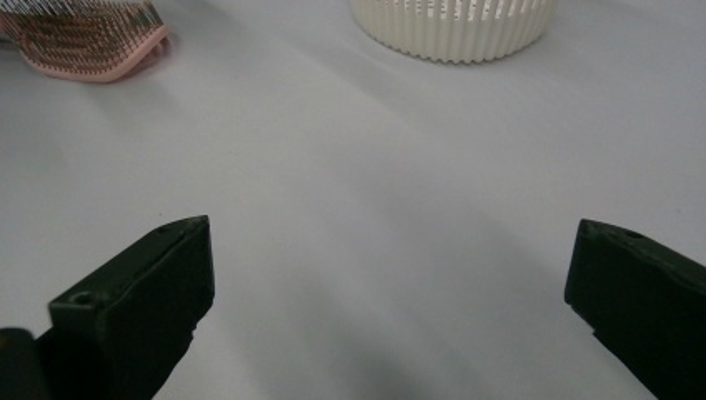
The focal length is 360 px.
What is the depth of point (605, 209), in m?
0.168
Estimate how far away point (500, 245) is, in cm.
16.2
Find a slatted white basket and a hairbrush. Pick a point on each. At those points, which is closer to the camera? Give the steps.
Slatted white basket: pixel (457, 30), depth ≈ 21.7 cm
Hairbrush: pixel (84, 39), depth ≈ 27.1 cm
Compare the depths: 21.7 < 27.1
Closer: slatted white basket
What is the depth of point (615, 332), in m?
0.077
